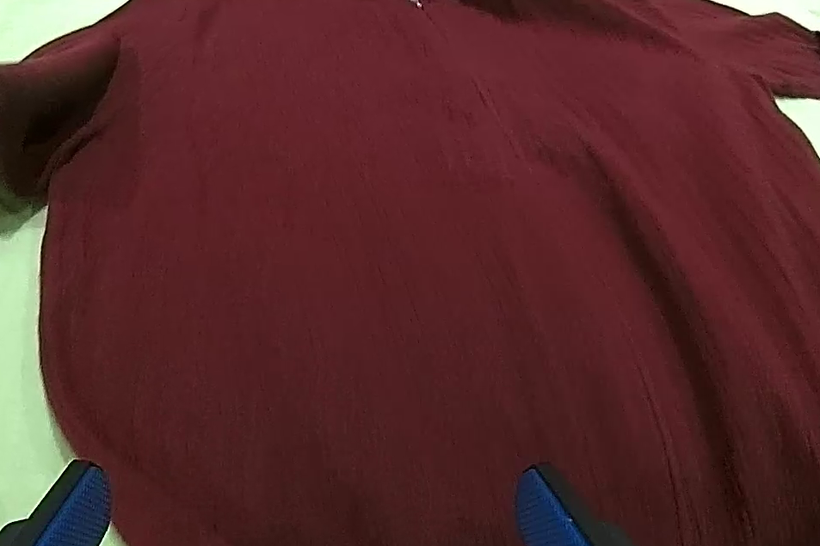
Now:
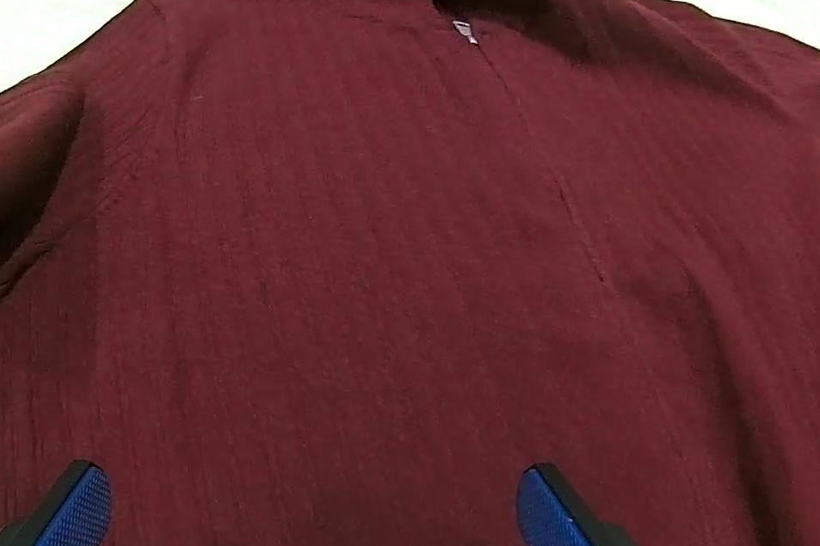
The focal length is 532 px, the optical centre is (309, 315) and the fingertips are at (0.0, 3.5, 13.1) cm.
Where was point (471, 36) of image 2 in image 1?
[419, 2]
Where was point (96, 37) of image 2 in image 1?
[125, 7]
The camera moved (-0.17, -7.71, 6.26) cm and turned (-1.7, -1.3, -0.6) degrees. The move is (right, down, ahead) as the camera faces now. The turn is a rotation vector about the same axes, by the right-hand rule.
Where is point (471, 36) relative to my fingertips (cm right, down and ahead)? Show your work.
Same point in image 1: (419, 2)
Lens distortion: too large to triangulate
Depth by eye ~ 25.2 cm
Right of the camera ~ 8.9 cm
Down from the camera ~ -15.2 cm
From the fingertips = (right, down, depth) - fingertips = (8.9, -15.2, 25.2) - (0.0, 3.5, 13.1) = (8.9, -18.7, 12.1) cm
Would closing now pinch that exact spot? no
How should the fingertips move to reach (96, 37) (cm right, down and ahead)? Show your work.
Same point in image 1: (125, 7)
Lens distortion: too large to triangulate
Depth by eye ~ 26.3 cm
Right of the camera ~ -12.5 cm
Down from the camera ~ -16.3 cm
From the fingertips = (right, down, depth) - fingertips = (-12.5, -16.3, 26.3) - (0.0, 3.5, 13.1) = (-12.5, -19.8, 13.2) cm
Would closing now pinch that exact spot? no
